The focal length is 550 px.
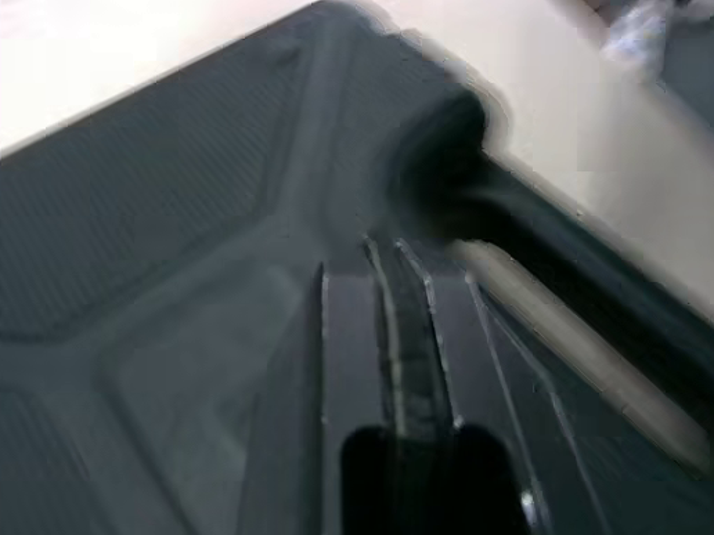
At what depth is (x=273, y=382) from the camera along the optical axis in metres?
0.065

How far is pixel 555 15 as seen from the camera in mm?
302

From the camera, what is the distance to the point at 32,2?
34.2cm

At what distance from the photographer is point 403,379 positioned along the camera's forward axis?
6.0 cm

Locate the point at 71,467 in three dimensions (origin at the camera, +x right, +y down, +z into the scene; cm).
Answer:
(-5.7, 4.0, 10.6)

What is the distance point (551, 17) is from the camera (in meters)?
0.301

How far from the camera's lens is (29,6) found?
1.115ft

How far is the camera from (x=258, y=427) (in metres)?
0.060

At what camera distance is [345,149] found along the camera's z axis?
14.3 centimetres

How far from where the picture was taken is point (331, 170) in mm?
141
